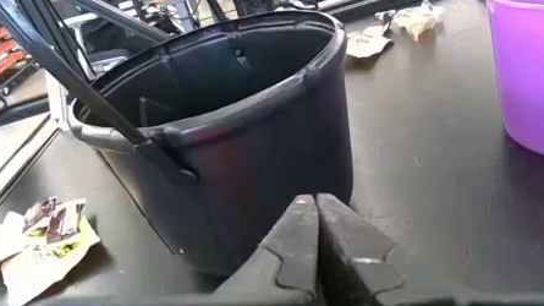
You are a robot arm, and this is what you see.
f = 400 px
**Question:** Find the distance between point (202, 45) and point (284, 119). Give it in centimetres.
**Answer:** Just about 16.5 cm.

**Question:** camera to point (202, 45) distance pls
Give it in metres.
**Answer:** Maybe 0.321 m.

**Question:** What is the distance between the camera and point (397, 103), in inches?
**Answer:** I'd estimate 15.7 in.

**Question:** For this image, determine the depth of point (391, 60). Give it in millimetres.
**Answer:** 482 mm.

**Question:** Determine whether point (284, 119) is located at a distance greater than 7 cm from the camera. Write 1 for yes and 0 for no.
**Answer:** 1

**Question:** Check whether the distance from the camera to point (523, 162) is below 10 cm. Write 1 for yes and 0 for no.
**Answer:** 0

